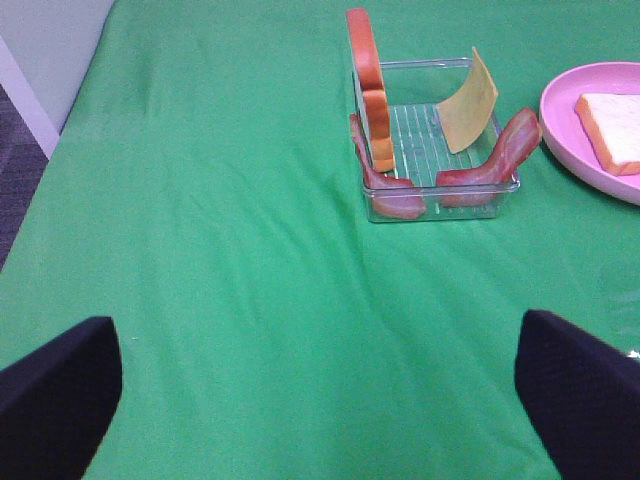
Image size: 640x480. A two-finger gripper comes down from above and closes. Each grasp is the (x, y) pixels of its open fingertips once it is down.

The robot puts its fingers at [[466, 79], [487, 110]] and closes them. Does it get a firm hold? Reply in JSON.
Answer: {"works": false, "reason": "too_narrow"}

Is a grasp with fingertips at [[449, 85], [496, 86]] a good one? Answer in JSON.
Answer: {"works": true}

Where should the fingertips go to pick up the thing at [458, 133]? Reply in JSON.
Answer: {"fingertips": [[458, 71], [494, 123]]}

